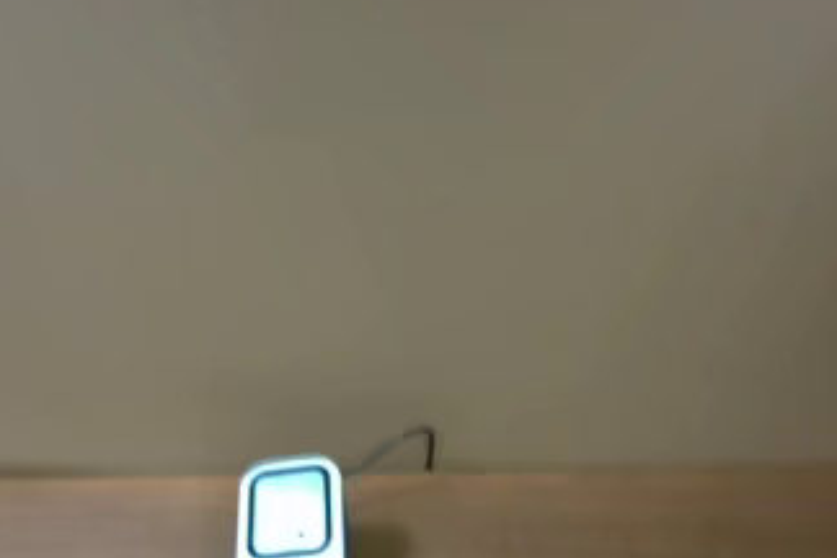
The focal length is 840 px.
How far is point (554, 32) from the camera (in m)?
0.585
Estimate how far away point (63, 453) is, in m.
0.891
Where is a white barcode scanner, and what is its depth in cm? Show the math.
Position in the image: (290, 502)
Endpoints: (239, 548), (345, 541)
Span in pixels = sqrt((345 - 239)^2 + (548 - 541)^2) = 106 px
Physical span: about 8.8 cm
Depth = focal length * physical span / span in pixels = 840 * 8.8 / 106 = 69.7 cm
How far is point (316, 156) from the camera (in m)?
0.659
